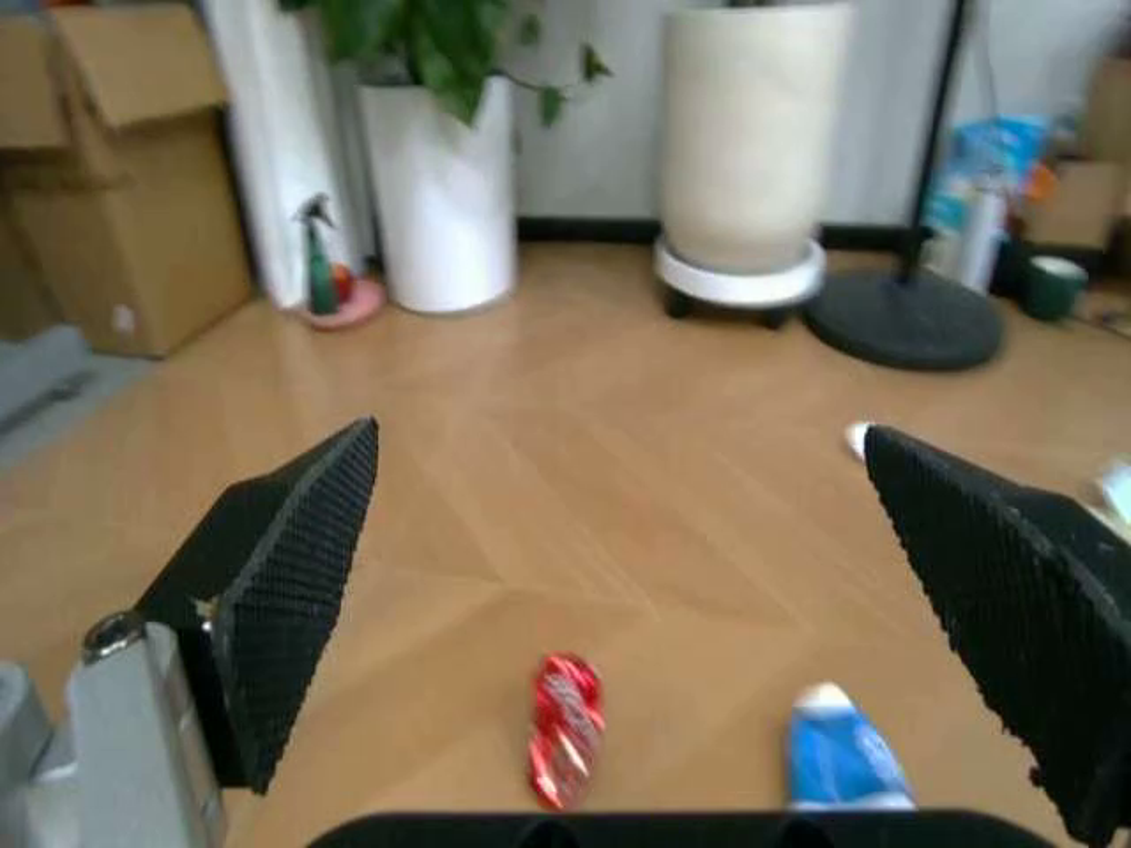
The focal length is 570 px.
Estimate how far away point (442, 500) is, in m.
0.93
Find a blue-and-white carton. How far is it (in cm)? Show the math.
Position in the image: (845, 757)
Endpoints: (785, 746), (889, 746)
Apparent size = 889 - 785 = 104 px
Actual size ~ 9.7 cm
Depth = focal length * actual size / apparent size = 570 * 9.7 / 104 = 53.2 cm
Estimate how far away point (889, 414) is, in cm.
105.2
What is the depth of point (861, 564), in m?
0.79
